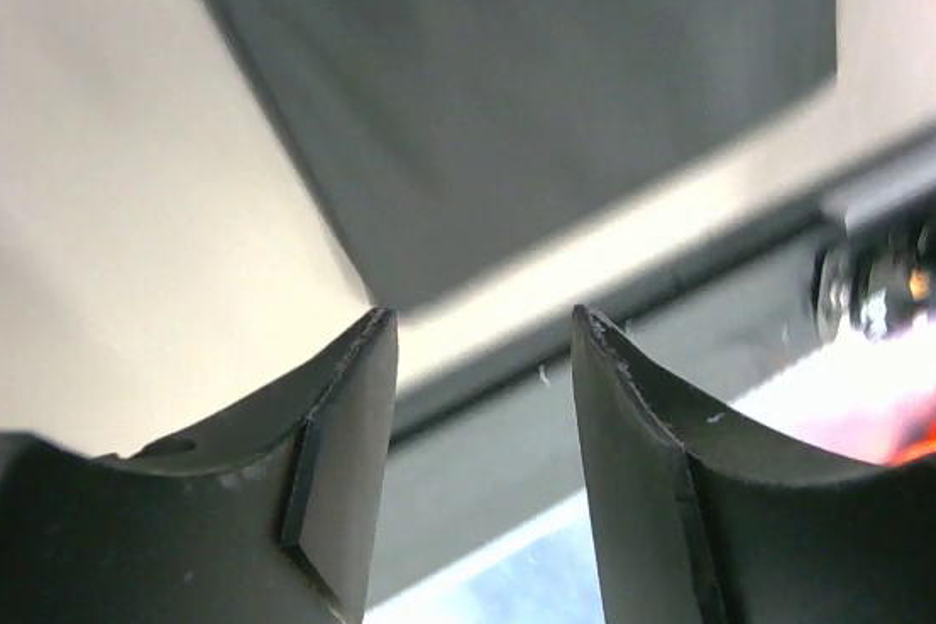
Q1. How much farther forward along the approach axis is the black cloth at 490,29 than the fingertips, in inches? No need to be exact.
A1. 5 inches.

